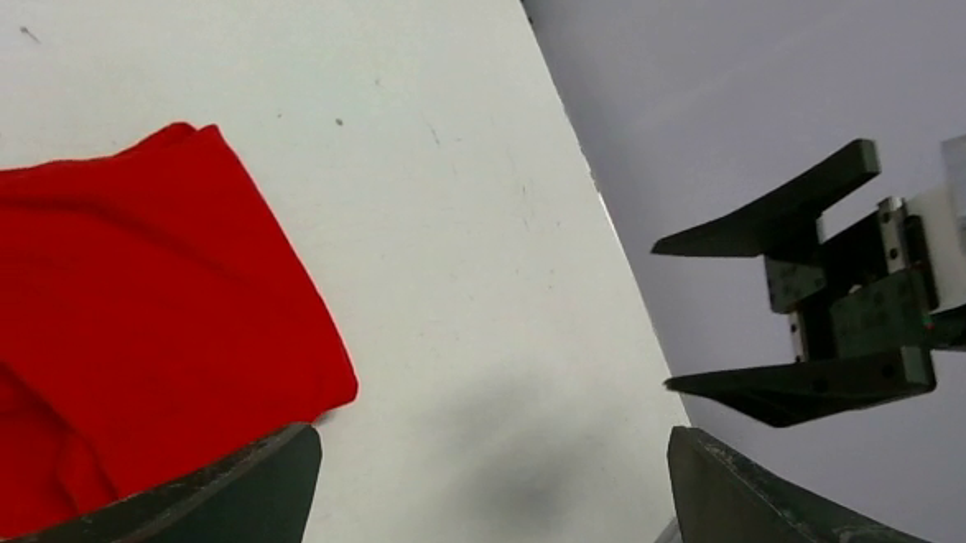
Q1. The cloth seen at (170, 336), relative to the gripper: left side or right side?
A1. left

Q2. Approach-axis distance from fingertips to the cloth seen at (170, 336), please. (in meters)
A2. 0.137 m

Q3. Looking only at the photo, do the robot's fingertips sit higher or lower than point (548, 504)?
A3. higher

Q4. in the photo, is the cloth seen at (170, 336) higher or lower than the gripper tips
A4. higher

